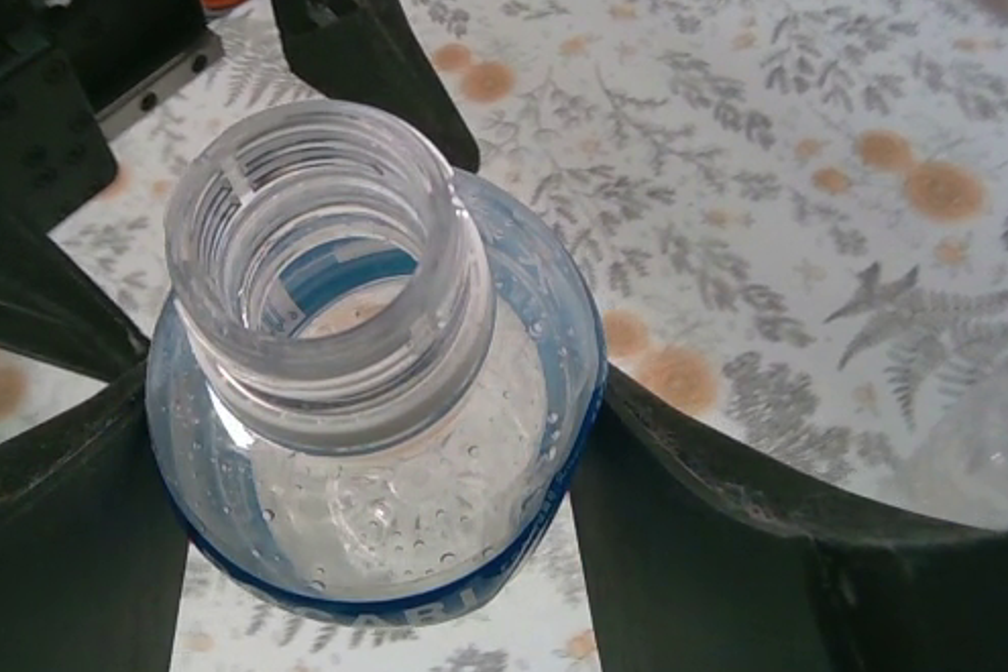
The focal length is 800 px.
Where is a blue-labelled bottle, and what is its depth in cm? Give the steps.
Position in the image: (379, 367)
Opposite edges: (346, 621), (407, 128)
Apparent size = sqrt((407 - 346)**2 + (621 - 128)**2) = 497 px
Physical size ~ 6.7 cm
Distance from the camera = focal length * physical size / apparent size = 800 * 6.7 / 497 = 10.8 cm
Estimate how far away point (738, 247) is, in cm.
47.1
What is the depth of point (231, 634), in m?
0.424
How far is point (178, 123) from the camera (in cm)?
64.6
